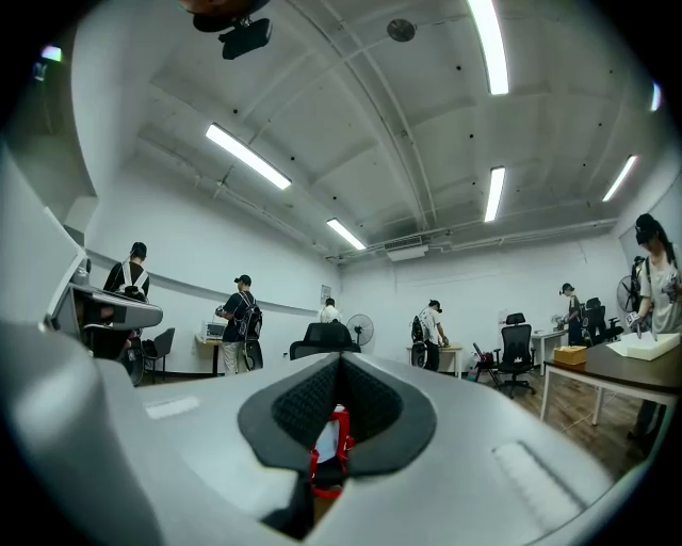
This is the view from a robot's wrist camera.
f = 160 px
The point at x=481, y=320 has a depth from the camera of 277.1 centimeters.
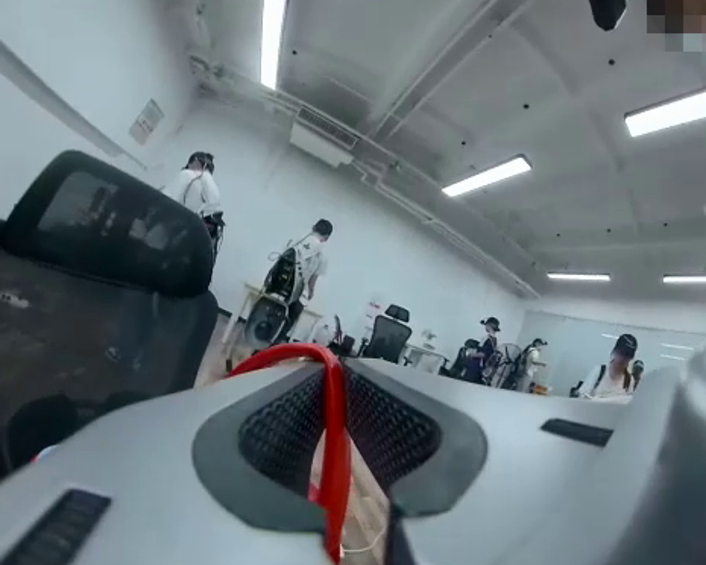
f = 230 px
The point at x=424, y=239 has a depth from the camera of 422.2 centimeters.
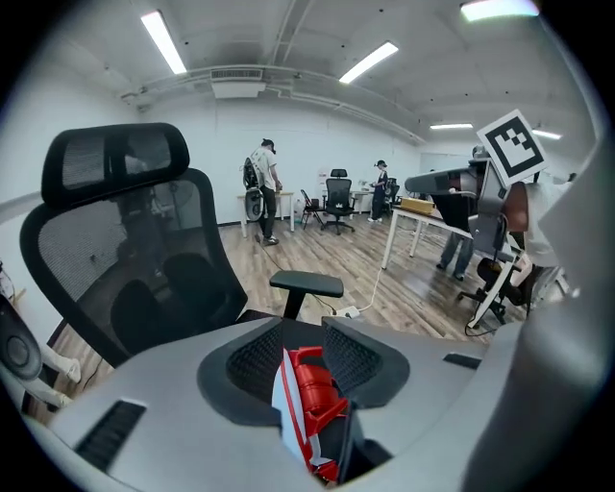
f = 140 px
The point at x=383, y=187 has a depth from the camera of 329.2 centimeters.
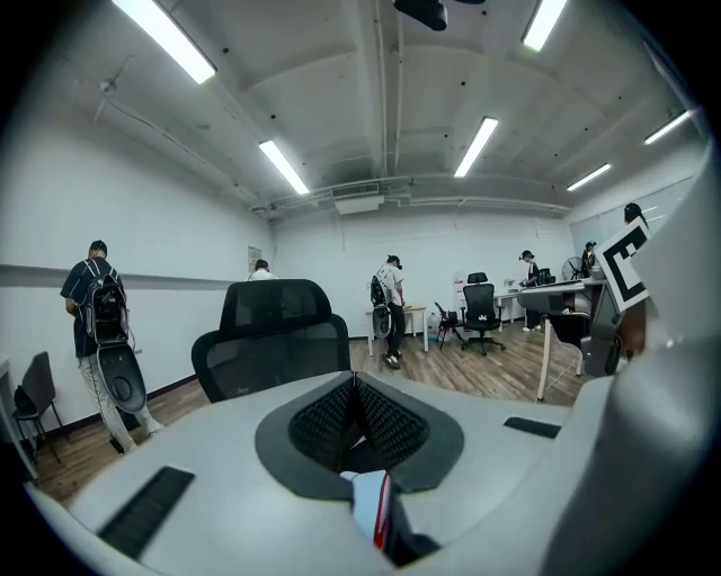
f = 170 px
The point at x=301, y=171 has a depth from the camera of 276.2 centimeters.
